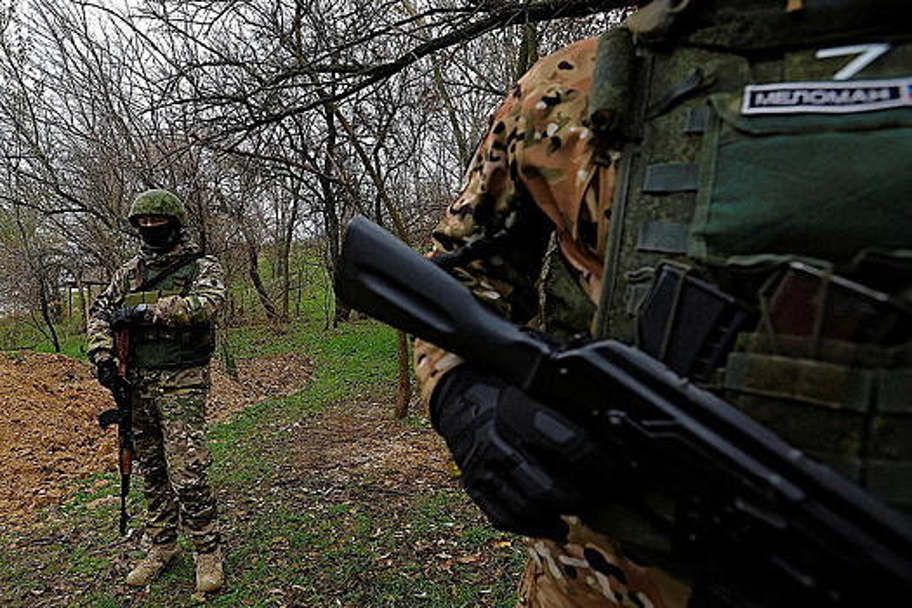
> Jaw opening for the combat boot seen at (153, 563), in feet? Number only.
0.3
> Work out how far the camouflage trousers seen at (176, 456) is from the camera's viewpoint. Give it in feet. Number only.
11.4
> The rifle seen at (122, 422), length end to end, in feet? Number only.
2.9
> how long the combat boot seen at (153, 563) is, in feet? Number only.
0.9
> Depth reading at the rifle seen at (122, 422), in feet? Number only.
11.9
